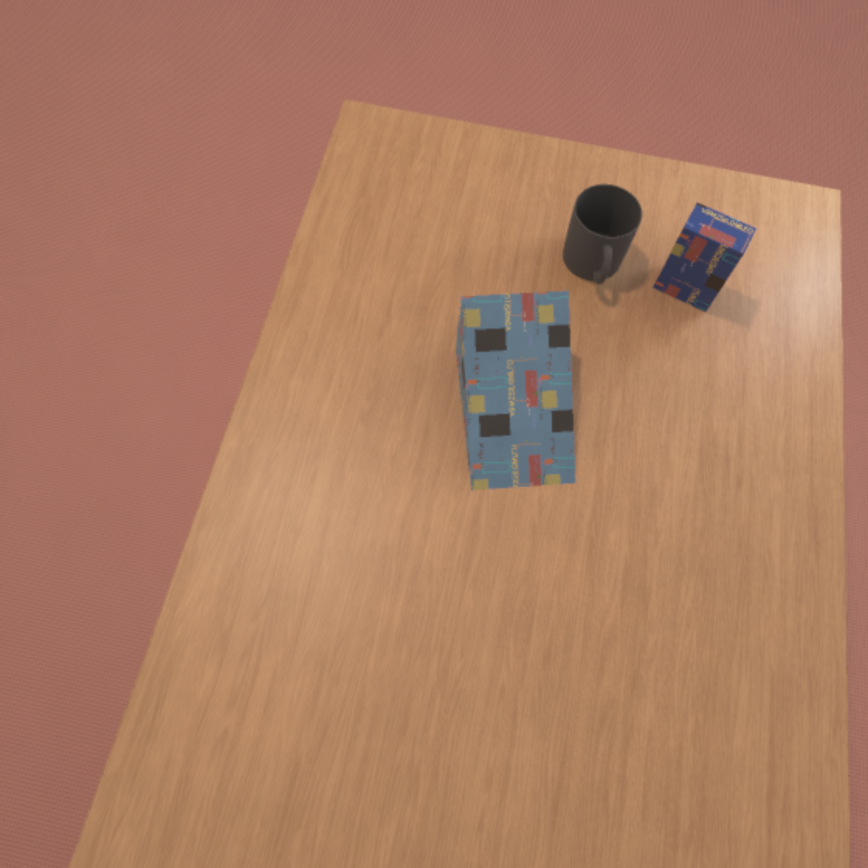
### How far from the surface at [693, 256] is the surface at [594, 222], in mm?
approximately 152 millimeters

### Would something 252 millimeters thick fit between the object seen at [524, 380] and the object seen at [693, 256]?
no

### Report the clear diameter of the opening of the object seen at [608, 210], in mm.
approximately 80 millimeters

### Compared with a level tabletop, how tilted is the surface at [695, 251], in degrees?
approximately 90 deg

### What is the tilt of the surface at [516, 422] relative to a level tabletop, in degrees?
approximately 30 deg

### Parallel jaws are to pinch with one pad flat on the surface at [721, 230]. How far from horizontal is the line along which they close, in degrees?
approximately 90 deg

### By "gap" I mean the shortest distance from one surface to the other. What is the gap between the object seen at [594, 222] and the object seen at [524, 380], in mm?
approximately 86 millimeters

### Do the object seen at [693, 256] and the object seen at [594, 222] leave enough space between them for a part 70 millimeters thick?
no

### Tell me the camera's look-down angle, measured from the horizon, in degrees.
approximately 66 deg

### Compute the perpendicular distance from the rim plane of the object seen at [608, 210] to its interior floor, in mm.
approximately 83 millimeters

